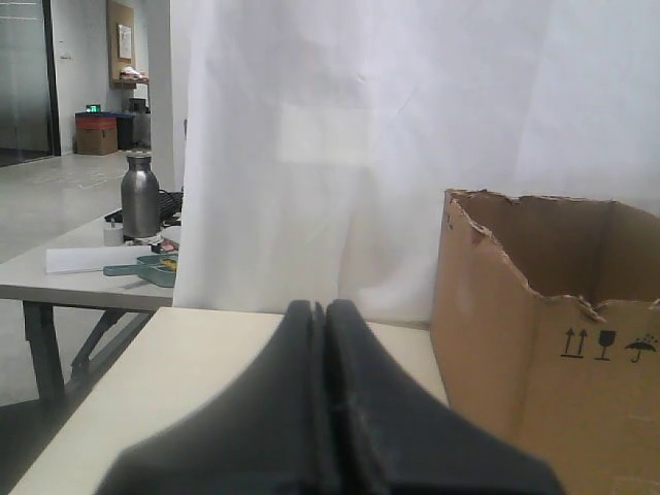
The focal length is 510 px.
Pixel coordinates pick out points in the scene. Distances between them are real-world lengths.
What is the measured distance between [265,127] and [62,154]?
17.308ft

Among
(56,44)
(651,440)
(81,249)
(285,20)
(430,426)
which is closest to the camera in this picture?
(430,426)

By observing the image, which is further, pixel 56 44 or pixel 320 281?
pixel 56 44

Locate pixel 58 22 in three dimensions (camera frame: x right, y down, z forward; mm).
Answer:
(-2464, -1849, 4684)

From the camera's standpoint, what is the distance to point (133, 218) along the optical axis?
106.3cm

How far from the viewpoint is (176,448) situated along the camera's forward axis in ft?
0.187

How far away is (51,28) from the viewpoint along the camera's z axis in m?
4.643

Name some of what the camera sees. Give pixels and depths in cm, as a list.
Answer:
- steel flask [139,194]: 104.8 cm
- grey desk [83,283]: 90.5 cm
- white curtain [360,155]: 64.4 cm

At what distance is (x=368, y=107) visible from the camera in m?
0.626

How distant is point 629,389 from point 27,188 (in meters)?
4.587

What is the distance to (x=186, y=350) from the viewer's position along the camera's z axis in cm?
61.2

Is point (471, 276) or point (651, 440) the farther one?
point (471, 276)

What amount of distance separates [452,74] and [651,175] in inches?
10.98

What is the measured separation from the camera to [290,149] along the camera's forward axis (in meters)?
0.644

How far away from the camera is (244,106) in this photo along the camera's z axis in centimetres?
63.1

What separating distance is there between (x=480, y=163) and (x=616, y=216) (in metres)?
0.165

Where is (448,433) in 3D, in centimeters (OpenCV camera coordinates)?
(1.5, 2.7, 6.6)

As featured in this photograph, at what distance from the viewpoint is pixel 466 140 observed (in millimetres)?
637
